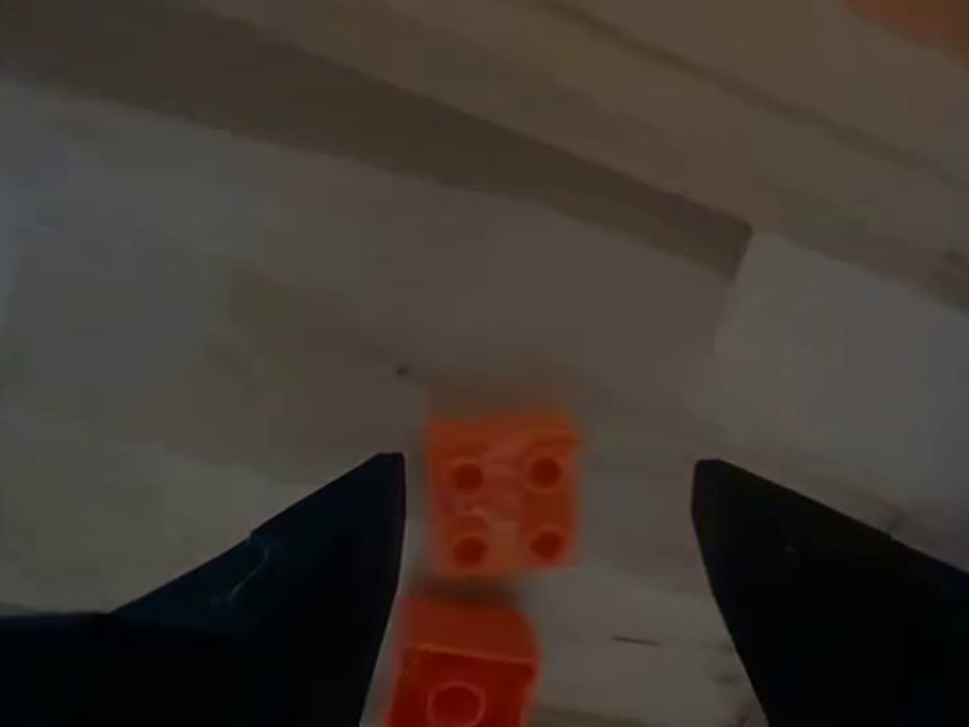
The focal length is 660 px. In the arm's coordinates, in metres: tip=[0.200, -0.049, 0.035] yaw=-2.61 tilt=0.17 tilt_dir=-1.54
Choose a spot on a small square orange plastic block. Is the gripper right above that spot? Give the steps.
Small square orange plastic block: at (499, 457)
Going straight down, the gripper lands at: (531, 417)
Offset right in the image ≈ -0.008 m
Offset up in the image ≈ -0.007 m
Image right, in the arm's axes = (cos(yaw), sin(yaw)) = (cos(-2.61), sin(-2.61)) = (-0.862, -0.507)
Image up, in the arm's axes = (-sin(yaw), cos(yaw)) = (0.507, -0.862)
Move = offset right · image right + offset up · image up = -0.008 · (-0.862, -0.507) + (-0.007) · (0.507, -0.862) = (0.003, 0.010) m
New position = tip + move = (0.200, -0.049) + (0.003, 0.010) = (0.203, -0.039) m
Length of the move = √(0.003² + 0.010²) = 0.010 m
Lined up (within 0.02 m)? 0.010 < 0.02, so yes
